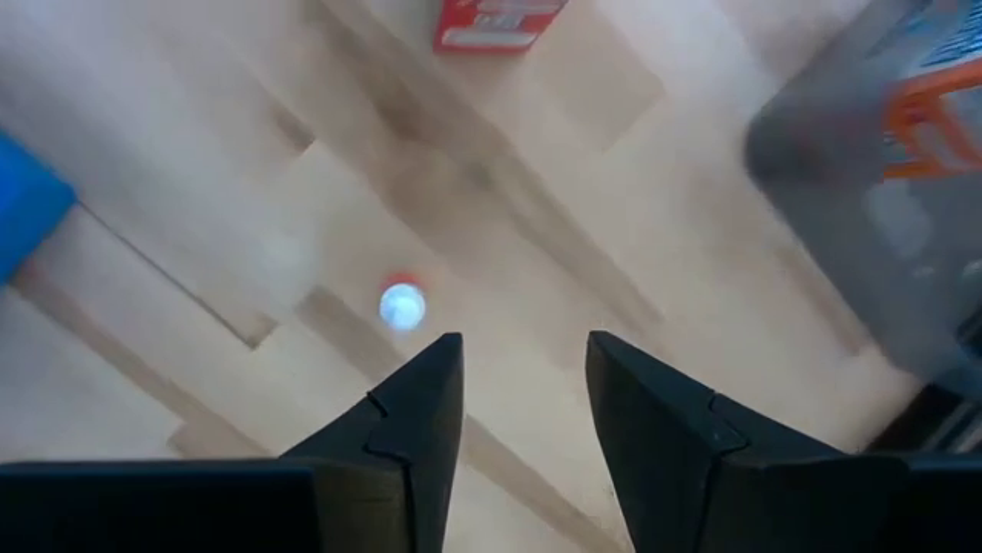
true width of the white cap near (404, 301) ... 0.7 inches
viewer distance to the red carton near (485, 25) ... 7.3 inches
